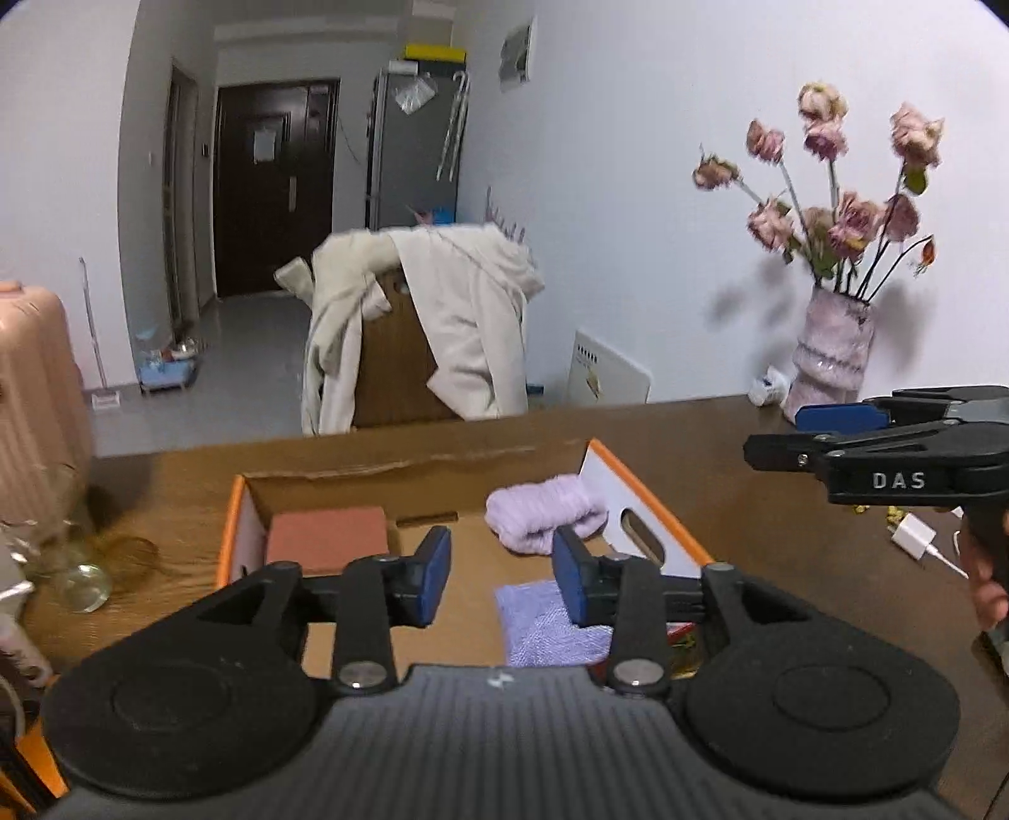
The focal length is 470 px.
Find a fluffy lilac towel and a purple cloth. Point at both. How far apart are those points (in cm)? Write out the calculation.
Fluffy lilac towel: at (523, 516), depth: about 38.9 cm
Purple cloth: at (541, 636), depth: about 28.6 cm
Gap in the image plane: about 6.1 cm
Depth gap = 38.9 - 28.6 = 10.3 cm
Straight-line distance = sqrt(gap in the image plane^2 + depth gap^2) = sqrt(6.1^2 + 10.3^2) = 12.0 cm
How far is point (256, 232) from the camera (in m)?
3.76
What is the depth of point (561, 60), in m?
1.41
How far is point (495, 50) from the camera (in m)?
1.94
